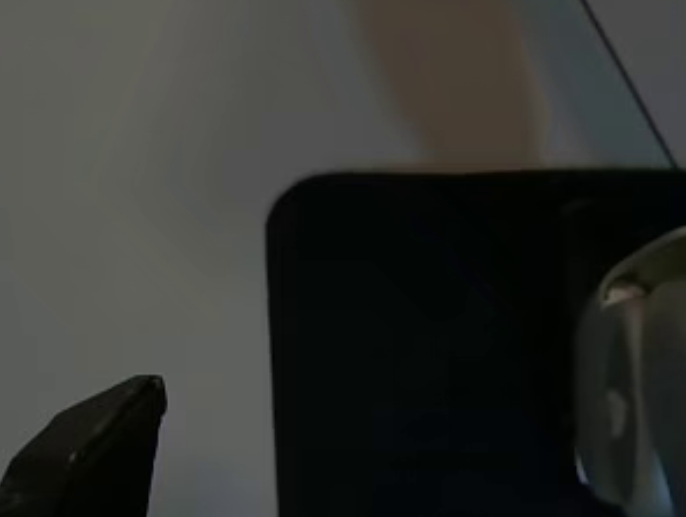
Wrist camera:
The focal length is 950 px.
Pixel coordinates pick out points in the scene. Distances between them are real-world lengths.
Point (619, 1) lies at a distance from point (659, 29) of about 3.2 centimetres.
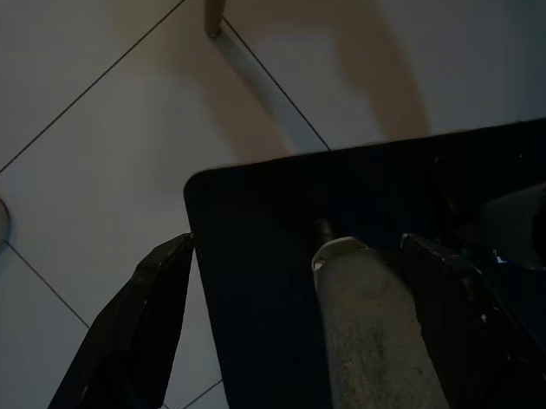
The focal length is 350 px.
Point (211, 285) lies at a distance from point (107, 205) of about 24.1 centimetres.
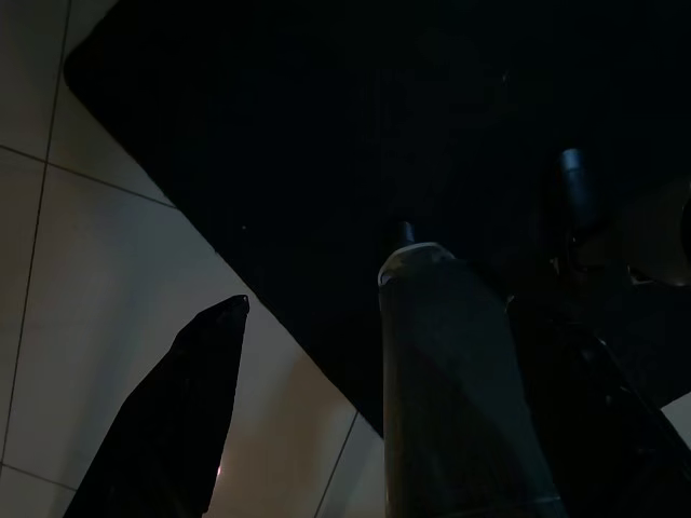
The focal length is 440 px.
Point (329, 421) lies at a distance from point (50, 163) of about 57.9 centimetres.
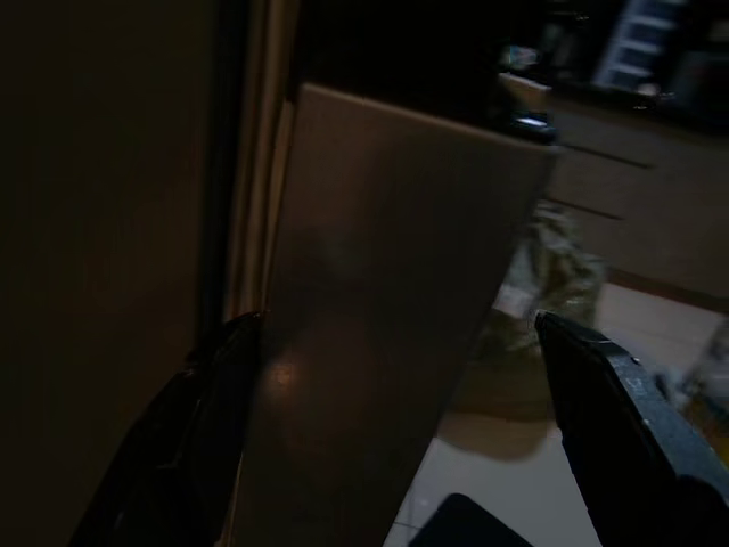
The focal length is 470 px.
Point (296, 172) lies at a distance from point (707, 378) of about 117.7 centimetres.
